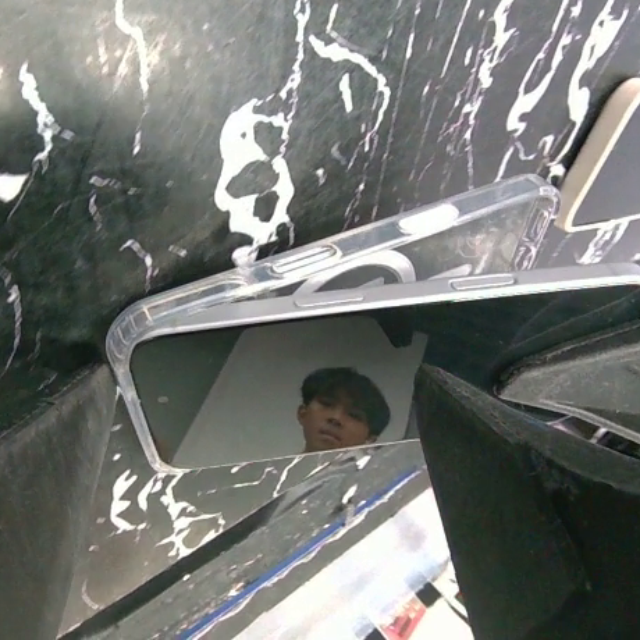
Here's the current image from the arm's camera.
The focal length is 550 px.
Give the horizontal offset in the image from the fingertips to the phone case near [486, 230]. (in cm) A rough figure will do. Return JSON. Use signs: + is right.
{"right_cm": 7}

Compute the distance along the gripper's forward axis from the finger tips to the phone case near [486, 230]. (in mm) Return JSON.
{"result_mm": 44}

